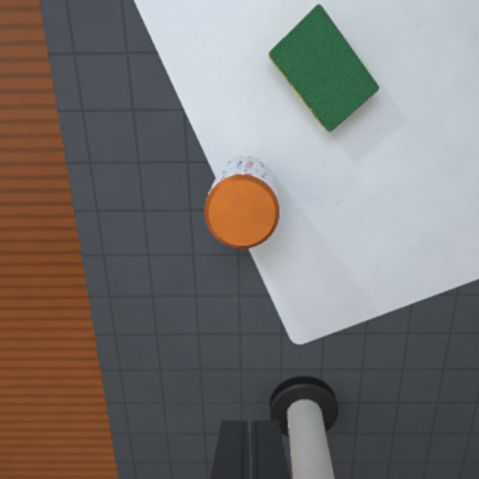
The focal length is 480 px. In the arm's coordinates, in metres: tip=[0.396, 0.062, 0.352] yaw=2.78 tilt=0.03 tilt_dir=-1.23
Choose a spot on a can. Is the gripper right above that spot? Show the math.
Can: at (242, 203)
Spot straight below the gripper: (254, 210)
Gap right in the image ~ -0.011 m
Gap up in the image ~ 0.006 m
Image right, in the arm's axes = (cos(yaw), sin(yaw)) = (cos(2.78), sin(2.78)) = (-0.935, 0.354)
Image up, in the arm's axes = (-sin(yaw), cos(yaw)) = (-0.354, -0.935)
Move = gap right * image right + gap up * image up = -0.011 * (-0.935, 0.354) + 0.006 * (-0.354, -0.935) = (0.008, -0.010) m
New position = tip + move = (0.396, 0.062) + (0.008, -0.010) = (0.404, 0.052) m
Length of the move = sqrt(0.008**2 + (-0.010)**2) = 0.013 m
Lined up (within 0.02 m)? 0.013 < 0.02, so yes
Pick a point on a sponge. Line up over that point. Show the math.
Sponge: at (323, 69)
Spot straight below the gripper: (254, 210)
Gap right in the image ~ 0.063 m
Gap up in the image ~ 0.113 m
Image right, in the arm's axes = (cos(yaw), sin(yaw)) = (cos(2.78), sin(2.78)) = (-0.935, 0.354)
Image up, in the arm's axes = (-sin(yaw), cos(yaw)) = (-0.354, -0.935)
Move = gap right * image right + gap up * image up = 0.063 * (-0.935, 0.354) + 0.113 * (-0.354, -0.935) = (-0.099, -0.083) m
New position = tip + move = (0.396, 0.062) + (-0.099, -0.083) = (0.297, -0.021) m
Length of the move = sqrt((-0.099)**2 + (-0.083)**2) = 0.129 m
Lined up before the move (within 0.02 m)? 0.129 >= 0.02, so no
